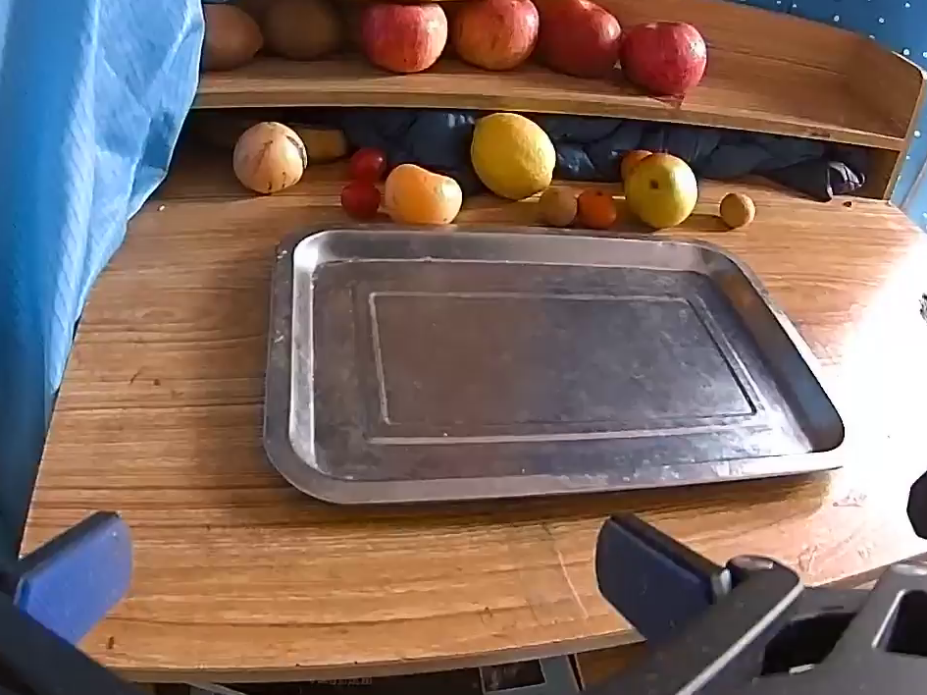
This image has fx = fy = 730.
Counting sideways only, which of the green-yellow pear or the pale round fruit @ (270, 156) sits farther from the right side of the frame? The pale round fruit.
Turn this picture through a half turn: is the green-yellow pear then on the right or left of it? Left.
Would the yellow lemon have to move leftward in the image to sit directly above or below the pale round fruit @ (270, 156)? Yes.
